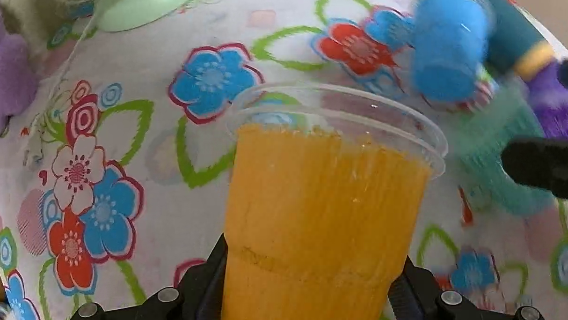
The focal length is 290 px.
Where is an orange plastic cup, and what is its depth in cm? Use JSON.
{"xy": [317, 226], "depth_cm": 6.8}
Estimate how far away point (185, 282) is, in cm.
7.7
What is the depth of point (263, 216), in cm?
7.2
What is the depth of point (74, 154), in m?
0.20
